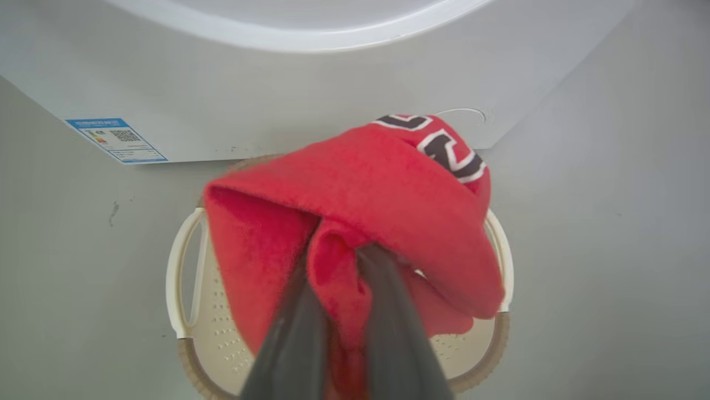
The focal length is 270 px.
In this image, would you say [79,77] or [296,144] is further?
[296,144]

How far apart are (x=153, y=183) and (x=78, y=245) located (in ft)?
0.455

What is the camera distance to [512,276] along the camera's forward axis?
25.5 centimetres

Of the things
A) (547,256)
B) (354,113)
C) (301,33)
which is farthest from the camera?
(547,256)

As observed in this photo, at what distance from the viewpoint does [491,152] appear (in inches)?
20.08

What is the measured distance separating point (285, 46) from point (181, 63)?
0.102m

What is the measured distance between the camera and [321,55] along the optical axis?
26.2 cm

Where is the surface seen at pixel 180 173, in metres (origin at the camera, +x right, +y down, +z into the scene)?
(-0.283, -0.032, 0.446)

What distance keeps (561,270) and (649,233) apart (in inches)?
8.24

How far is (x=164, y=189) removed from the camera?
0.438 metres

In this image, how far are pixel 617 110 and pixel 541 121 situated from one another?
20.6cm

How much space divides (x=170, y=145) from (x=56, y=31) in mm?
185

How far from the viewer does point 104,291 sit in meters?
0.381

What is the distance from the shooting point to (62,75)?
252 mm

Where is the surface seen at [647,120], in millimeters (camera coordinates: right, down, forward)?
(660, -164, 576)

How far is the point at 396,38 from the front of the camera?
254 millimetres

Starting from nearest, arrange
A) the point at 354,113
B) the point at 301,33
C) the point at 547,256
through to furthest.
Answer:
the point at 301,33, the point at 354,113, the point at 547,256

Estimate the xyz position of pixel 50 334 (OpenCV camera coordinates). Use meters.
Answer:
(-0.422, 0.197, 0.355)

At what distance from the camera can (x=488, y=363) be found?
232mm

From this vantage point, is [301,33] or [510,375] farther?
[510,375]

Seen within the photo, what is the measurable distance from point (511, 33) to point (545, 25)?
0.032 m

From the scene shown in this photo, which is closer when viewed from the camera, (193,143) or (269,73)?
(269,73)

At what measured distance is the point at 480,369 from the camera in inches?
9.11
